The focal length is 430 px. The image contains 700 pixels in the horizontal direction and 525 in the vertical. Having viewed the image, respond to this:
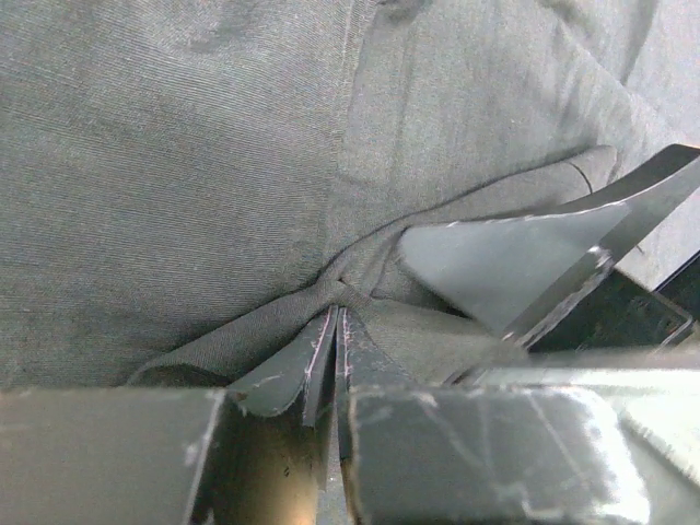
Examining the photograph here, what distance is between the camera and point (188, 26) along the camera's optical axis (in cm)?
9.5

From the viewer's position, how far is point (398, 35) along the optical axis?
0.471ft

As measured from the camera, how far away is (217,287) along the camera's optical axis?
113mm

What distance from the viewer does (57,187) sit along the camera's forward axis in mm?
89

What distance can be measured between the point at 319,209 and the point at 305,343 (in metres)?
0.045

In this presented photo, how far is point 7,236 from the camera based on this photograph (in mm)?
86

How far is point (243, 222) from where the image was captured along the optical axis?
11.5cm

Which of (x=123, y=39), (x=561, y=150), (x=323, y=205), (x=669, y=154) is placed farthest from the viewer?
(x=561, y=150)

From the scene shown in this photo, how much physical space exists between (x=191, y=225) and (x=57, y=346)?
0.131 feet

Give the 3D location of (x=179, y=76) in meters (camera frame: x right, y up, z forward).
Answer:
(-0.038, 0.043, 0.094)

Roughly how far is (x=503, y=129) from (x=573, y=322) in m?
0.085

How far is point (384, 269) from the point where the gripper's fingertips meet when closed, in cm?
2.4

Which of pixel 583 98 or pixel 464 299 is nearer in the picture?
pixel 464 299

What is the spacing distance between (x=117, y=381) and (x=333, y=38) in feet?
0.360

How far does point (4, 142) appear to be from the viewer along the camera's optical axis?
0.083 metres

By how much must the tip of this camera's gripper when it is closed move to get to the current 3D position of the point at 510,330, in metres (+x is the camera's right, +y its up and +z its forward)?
(0.071, -0.010, 0.028)

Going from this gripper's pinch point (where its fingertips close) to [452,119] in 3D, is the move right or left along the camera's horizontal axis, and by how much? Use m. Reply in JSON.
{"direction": "right", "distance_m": 0.044}

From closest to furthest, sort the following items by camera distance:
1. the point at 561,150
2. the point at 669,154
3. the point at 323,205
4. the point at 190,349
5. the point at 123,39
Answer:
the point at 123,39 → the point at 190,349 → the point at 323,205 → the point at 669,154 → the point at 561,150

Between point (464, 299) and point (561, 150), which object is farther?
point (561, 150)

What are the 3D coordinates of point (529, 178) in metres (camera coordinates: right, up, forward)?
(0.076, 0.039, 0.184)

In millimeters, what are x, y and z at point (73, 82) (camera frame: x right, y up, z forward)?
(-56, 37, 85)

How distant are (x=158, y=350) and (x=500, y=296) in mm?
125

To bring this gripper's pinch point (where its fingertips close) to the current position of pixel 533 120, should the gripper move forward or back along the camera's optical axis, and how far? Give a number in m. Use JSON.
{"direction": "forward", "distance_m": 0.042}

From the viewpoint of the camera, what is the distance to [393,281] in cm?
15.8

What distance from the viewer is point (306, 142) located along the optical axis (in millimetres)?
123

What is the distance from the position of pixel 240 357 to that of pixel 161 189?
1.86 inches

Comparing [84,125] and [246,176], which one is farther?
[246,176]
